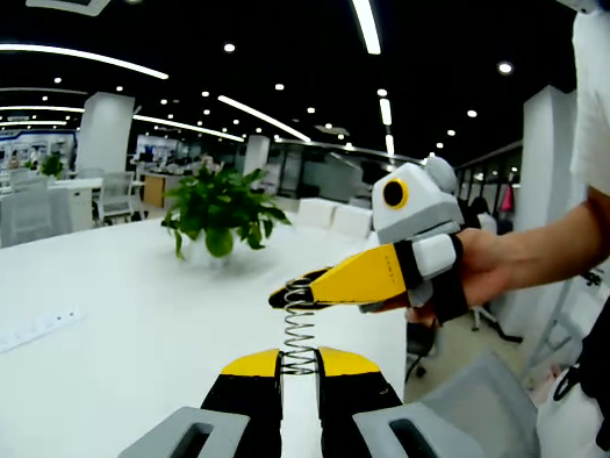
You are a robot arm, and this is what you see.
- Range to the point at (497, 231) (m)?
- 2.000 m
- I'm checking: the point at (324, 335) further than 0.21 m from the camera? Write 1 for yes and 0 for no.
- 1
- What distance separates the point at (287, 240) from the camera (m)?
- 1.148 m
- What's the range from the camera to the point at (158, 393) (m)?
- 0.244 m
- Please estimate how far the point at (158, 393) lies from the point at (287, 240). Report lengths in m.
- 0.930 m
